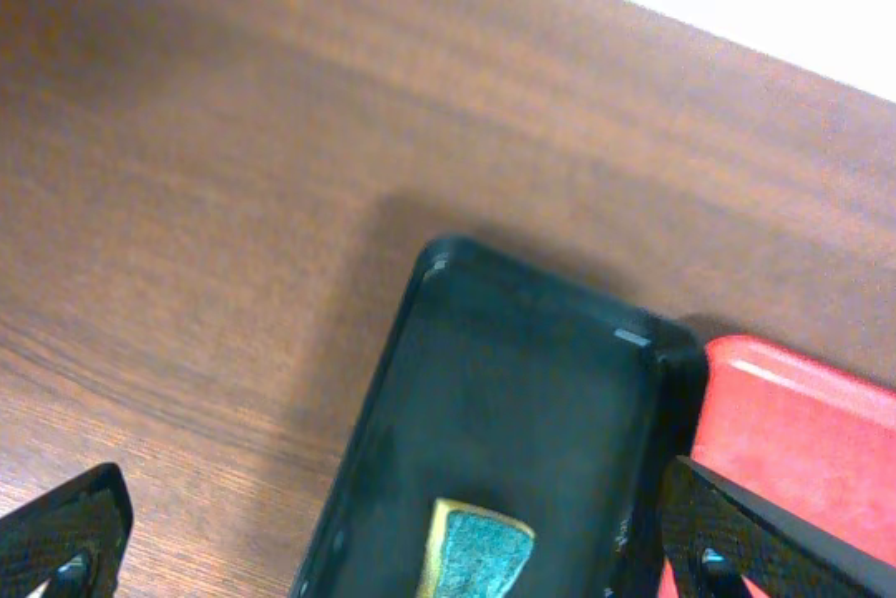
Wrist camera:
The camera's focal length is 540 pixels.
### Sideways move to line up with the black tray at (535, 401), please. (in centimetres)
Right 8.8cm

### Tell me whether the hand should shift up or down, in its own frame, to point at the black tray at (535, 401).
Down

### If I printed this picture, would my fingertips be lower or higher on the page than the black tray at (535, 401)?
Lower

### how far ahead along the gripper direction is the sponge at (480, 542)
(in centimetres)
13.5cm

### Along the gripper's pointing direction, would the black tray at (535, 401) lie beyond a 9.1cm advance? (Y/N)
Y

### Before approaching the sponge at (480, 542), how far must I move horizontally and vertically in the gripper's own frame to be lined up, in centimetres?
Right 4.6cm, down 17.6cm

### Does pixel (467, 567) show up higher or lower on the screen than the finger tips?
Lower

